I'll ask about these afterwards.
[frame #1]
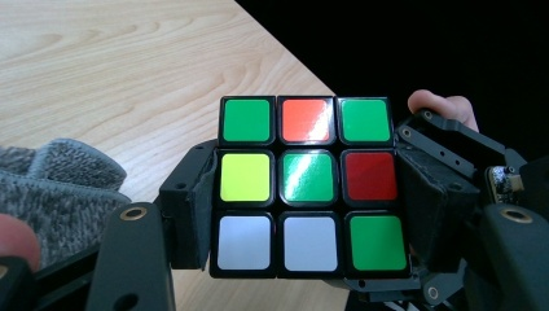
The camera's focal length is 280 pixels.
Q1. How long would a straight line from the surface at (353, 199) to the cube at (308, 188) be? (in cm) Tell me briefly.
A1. Somewhere around 1.4 centimeters.

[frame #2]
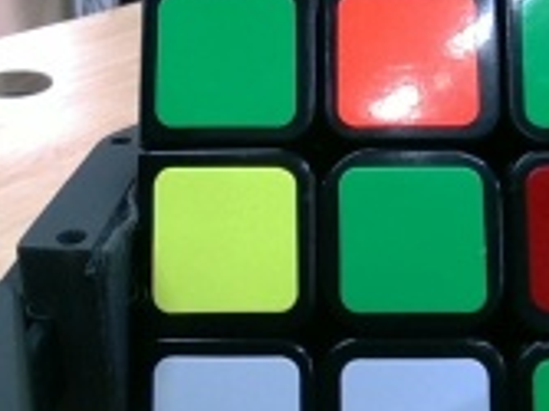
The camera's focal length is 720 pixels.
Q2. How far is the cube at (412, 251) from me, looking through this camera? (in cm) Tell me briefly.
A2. Estimated at 8.2 centimeters.

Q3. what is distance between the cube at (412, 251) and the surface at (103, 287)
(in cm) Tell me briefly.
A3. Around 3.4 centimeters, point to point.

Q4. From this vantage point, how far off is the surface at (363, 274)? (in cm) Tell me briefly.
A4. It's about 8.2 centimeters away.

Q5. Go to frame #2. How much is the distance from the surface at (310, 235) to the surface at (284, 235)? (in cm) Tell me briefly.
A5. About 0.3 centimeters, straight-line.

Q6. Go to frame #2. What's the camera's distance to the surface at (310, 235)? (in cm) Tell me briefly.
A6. 8.3 centimeters or so.

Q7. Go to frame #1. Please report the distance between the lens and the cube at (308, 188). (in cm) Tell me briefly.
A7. 8.8 centimeters from the camera.

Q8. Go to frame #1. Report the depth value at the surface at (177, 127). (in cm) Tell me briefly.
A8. That's 26.3 centimeters.

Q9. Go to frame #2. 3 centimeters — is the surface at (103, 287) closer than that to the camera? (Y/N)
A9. N

